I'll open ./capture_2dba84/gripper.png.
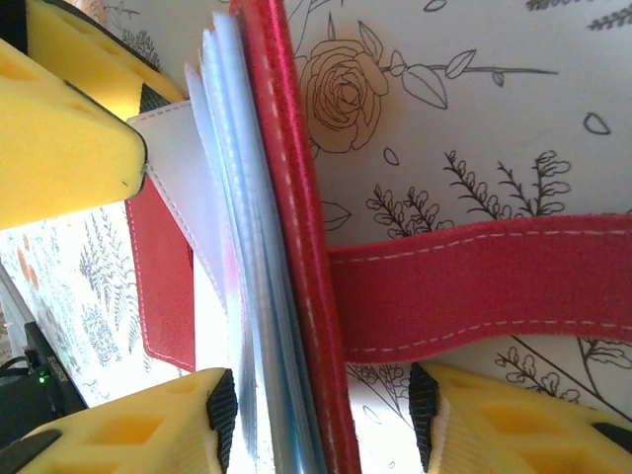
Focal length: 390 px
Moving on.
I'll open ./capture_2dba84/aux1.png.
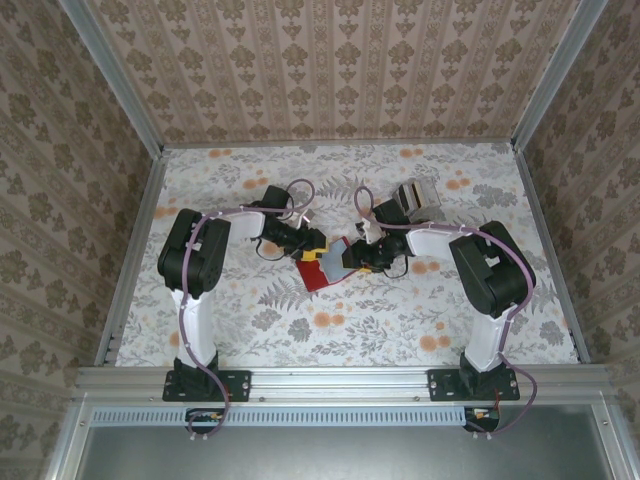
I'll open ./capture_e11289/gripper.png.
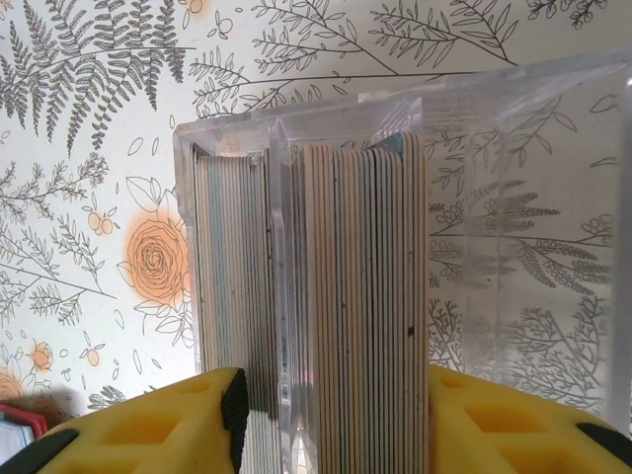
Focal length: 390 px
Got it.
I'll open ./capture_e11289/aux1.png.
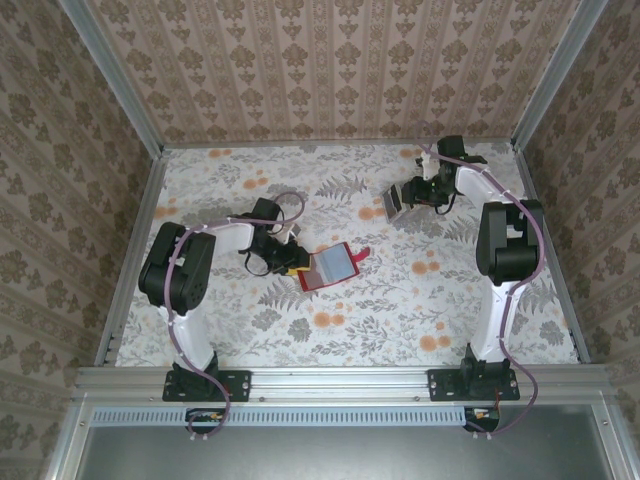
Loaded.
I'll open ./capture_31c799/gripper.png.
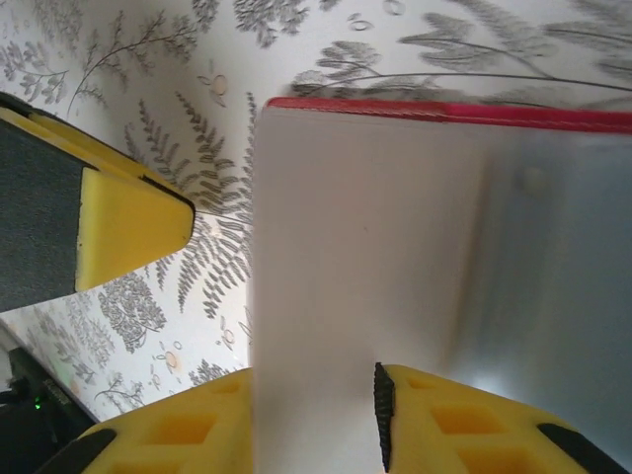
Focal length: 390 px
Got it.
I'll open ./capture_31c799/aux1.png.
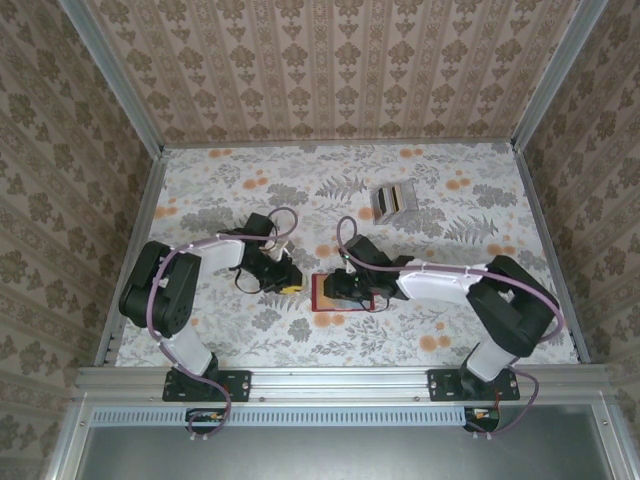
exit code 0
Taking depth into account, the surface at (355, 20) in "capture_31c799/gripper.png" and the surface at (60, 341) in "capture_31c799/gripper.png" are 13 inches apart.
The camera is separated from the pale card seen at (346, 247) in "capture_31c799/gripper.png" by 5 inches.
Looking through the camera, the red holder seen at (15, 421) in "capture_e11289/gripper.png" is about 9 inches away.
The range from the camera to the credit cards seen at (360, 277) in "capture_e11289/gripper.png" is 3 inches.
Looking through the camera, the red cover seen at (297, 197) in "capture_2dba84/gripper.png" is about 3 inches away.
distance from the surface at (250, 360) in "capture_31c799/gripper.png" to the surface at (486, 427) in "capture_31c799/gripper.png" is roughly 5 inches
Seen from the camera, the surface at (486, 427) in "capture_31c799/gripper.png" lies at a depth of 3 inches.
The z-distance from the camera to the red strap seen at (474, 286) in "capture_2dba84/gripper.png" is 3 inches.
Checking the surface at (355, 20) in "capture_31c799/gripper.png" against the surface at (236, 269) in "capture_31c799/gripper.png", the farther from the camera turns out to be the surface at (236, 269) in "capture_31c799/gripper.png".
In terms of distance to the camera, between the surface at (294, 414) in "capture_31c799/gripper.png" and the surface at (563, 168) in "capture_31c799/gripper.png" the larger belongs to the surface at (294, 414) in "capture_31c799/gripper.png".
